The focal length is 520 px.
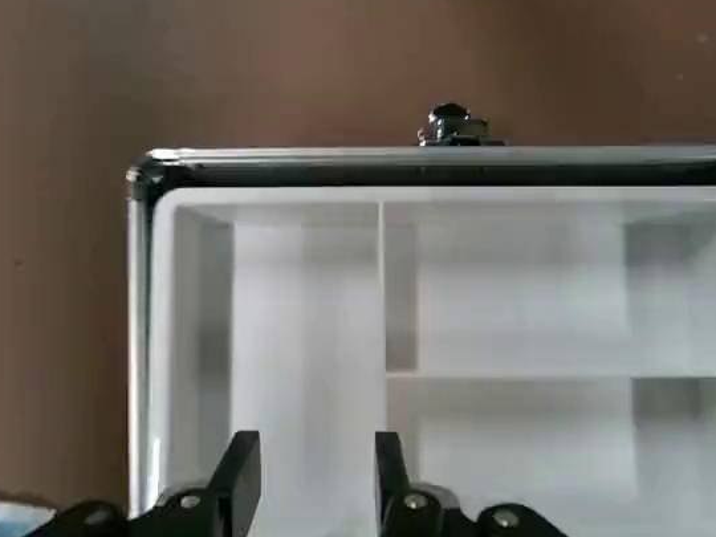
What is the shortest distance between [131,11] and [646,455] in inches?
14.50

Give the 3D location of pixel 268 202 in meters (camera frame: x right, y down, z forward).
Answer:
(-0.035, -0.026, 0.201)

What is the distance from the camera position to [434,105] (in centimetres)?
31.5

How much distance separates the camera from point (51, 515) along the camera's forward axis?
0.294 m

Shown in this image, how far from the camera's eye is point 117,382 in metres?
0.302

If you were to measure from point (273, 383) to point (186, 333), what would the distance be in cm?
4.6

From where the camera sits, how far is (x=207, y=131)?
31.1cm

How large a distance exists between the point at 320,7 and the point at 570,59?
0.508 ft

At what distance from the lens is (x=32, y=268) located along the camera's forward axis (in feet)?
0.999

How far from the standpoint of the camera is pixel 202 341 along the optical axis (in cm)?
21.4

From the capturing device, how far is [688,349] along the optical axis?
0.224 meters

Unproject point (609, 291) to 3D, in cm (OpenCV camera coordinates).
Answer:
(11.0, 1.0, 22.7)

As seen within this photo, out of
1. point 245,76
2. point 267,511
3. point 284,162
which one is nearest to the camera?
point 284,162

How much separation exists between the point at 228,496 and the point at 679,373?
0.192 metres

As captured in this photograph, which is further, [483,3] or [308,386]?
[483,3]

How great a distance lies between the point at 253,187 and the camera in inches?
7.84

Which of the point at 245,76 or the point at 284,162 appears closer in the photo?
the point at 284,162

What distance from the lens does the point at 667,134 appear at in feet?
1.037

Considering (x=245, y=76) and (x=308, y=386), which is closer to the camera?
(x=308, y=386)

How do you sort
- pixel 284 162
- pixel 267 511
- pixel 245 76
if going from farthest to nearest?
pixel 245 76 → pixel 267 511 → pixel 284 162

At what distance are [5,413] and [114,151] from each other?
17.1 cm

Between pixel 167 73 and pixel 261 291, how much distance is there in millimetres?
171

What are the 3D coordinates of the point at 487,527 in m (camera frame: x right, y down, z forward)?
(0.026, 0.051, 0.100)
